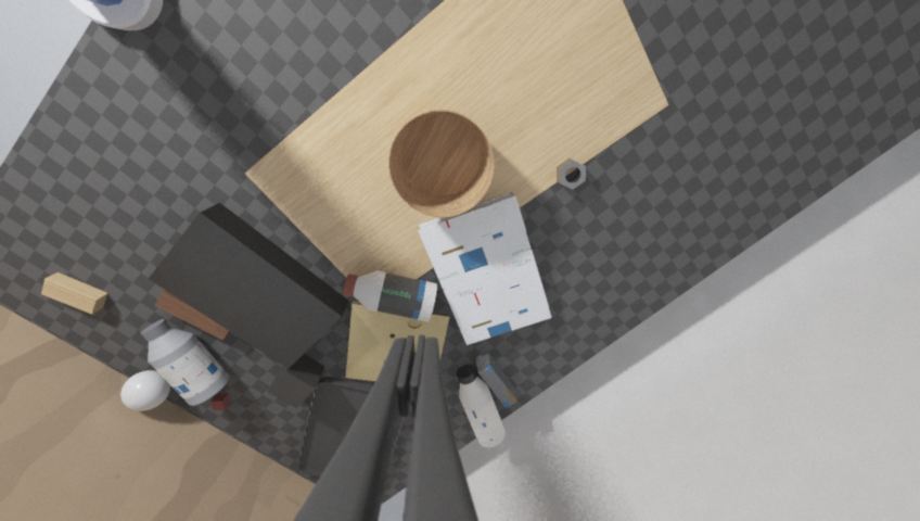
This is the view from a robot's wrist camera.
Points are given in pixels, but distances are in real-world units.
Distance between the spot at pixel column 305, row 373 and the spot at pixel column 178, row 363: 165 mm
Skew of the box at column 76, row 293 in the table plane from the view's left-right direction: 32°
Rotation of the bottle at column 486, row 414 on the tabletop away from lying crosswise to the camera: 72°
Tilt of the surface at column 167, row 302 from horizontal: 1°
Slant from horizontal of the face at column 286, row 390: 0°
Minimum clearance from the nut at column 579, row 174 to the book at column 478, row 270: 59 mm
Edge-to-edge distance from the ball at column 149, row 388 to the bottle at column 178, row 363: 27 mm
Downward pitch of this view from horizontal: 66°
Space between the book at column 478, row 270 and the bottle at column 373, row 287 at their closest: 6 mm
